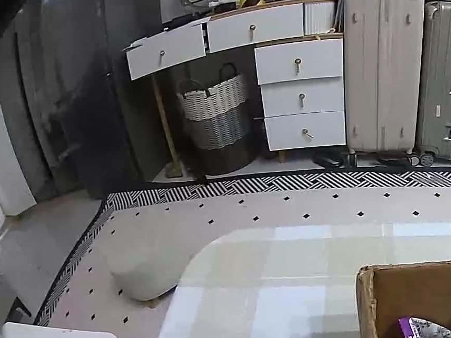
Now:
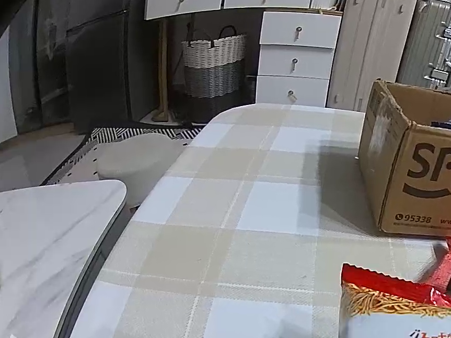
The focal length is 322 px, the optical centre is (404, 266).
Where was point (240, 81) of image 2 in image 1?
[249, 124]
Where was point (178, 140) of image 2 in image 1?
[194, 200]
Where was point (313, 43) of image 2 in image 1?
[317, 74]
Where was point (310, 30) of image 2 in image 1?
[311, 60]
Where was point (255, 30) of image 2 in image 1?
[251, 69]
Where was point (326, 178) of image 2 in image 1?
out of view
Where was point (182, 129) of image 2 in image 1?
[197, 186]
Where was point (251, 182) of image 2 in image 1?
out of view
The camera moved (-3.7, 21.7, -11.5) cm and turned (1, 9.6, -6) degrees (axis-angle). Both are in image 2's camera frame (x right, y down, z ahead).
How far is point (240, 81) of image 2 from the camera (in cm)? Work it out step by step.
Same point in image 1: (249, 124)
Lens distortion: too large to triangulate
Depth by eye ≈ 134.6 cm
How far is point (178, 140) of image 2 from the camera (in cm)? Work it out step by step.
Same point in image 1: (194, 200)
Lens distortion: too large to triangulate
Depth by eye ≈ 116.9 cm
